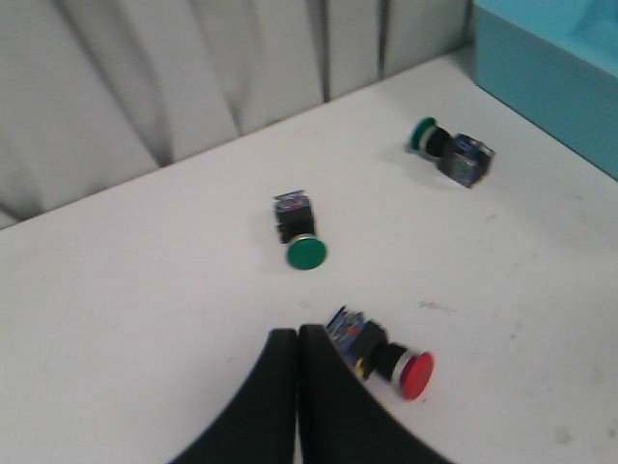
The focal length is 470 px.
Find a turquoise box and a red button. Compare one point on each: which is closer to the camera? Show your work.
Turquoise box: pixel (546, 52), depth ≈ 46.0 cm
Red button: pixel (417, 371), depth ≈ 30.6 cm
Compare the depths: 30.6 < 46.0
Closer: red button
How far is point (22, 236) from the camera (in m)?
0.491
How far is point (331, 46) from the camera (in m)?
0.542
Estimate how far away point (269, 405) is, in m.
0.073
